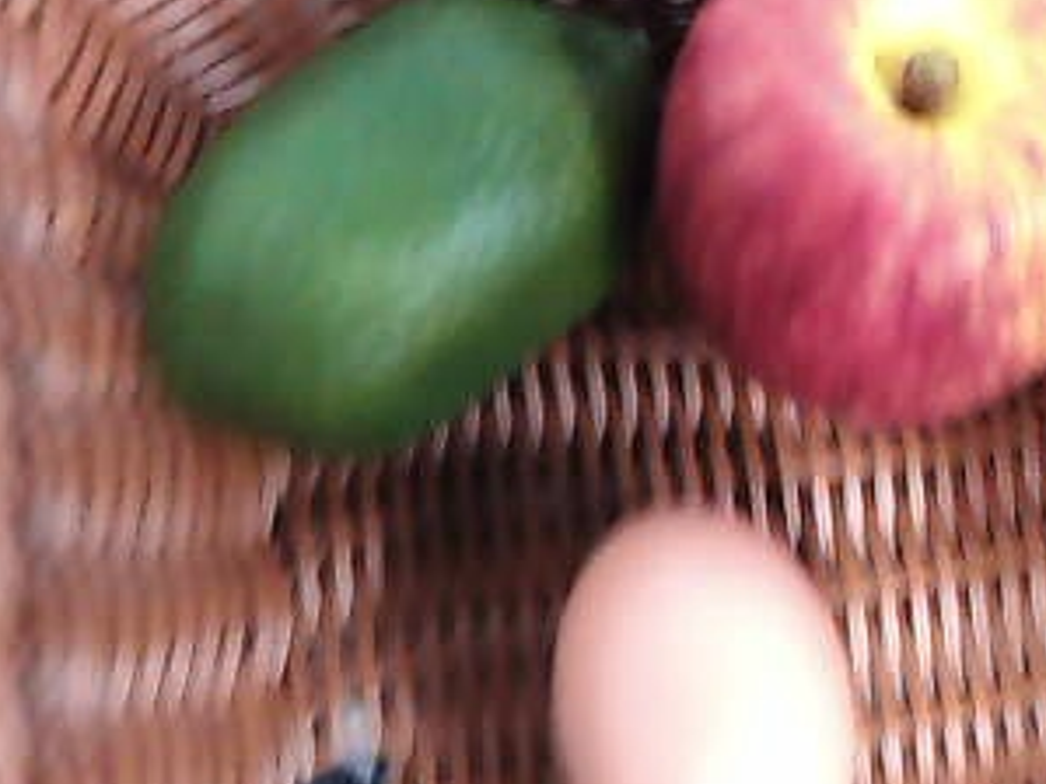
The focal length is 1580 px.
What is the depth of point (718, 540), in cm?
23.0
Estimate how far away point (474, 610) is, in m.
0.257
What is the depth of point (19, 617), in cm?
20.2
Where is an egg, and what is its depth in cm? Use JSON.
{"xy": [701, 684], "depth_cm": 22.1}
